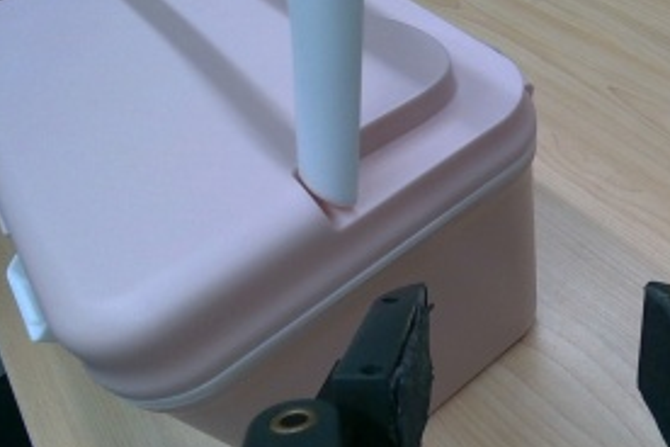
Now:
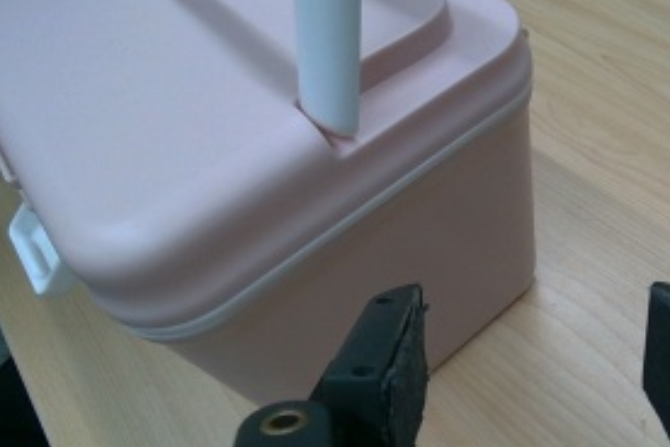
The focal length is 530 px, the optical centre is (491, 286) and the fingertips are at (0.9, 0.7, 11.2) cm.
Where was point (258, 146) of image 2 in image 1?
[255, 220]
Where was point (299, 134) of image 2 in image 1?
[297, 207]
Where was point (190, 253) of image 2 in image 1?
[187, 328]
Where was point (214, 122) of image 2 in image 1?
[212, 191]
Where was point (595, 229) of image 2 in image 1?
[597, 269]
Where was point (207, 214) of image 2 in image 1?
[203, 290]
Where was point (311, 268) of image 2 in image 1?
[309, 335]
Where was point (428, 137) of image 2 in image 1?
[428, 203]
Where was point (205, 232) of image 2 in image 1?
[201, 306]
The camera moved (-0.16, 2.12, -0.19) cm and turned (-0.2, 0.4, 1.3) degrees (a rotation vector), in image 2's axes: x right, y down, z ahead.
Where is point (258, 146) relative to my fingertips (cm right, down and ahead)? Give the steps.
Same point in image 1: (255, 220)
Lens distortion: small
With the camera's turn undone = (255, 220) rotated by (0.2, -0.4, -1.3) degrees = (249, 223)
Shift in y = 223 - 146 = 77 px
Pixels from centre = 223 - 286 = -63 px
Depth = (focal length · move down - pixels from centre · move ahead) / shift = (530 · 2.12 - (-63) · (-0.19)) / 77 = (1123.6 - 11.97) / 77 = 1111.63 / 77 = 14.4 cm
Right of the camera = (x - centre x) · depth / focal length = (258 - 491) · 14.4 / 530 = -6.3 cm
Down from the camera = (y - centre y) · depth / focal length = (146 - 286) · 14.4 / 530 = -3.8 cm
Offset = (right, down, depth) - fingertips = (-6.3, -3.8, 14.4) - (0.9, 0.7, 11.2) = (-7.2, -4.5, 3.2) cm
Would closing now pinch that exact spot? no
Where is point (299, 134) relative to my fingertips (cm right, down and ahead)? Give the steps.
Same point in image 1: (297, 207)
Lens distortion: small
With the camera's turn undone = (297, 207) rotated by (0.2, -0.4, -1.3) degrees = (291, 209)
Shift in y = 209 - 134 = 75 px
Pixels from centre = 209 - 286 = -77 px
Depth = (focal length · move down - pixels from centre · move ahead) / shift = (530 · 2.12 - (-77) · (-0.19)) / 75 = (1123.6 - 14.63) / 75 = 1108.97 / 75 = 14.8 cm
Right of the camera = (x - centre x) · depth / focal length = (299 - 491) · 14.8 / 530 = -5.4 cm
Down from the camera = (y - centre y) · depth / focal length = (134 - 286) · 14.8 / 530 = -4.2 cm
Offset = (right, down, depth) - fingertips = (-5.4, -4.2, 14.8) - (0.9, 0.7, 11.2) = (-6.3, -4.9, 3.6) cm
Would closing now pinch that exact spot? no
